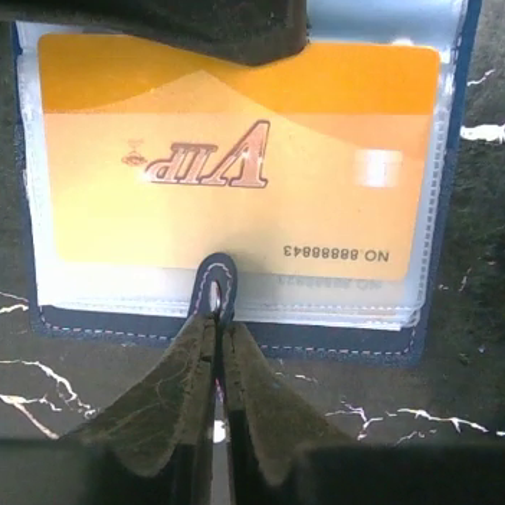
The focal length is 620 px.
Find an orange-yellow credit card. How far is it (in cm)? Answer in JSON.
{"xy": [217, 156], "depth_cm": 14.6}
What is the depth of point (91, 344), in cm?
17.3
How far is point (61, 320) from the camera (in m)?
0.17
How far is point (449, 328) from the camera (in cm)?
16.4
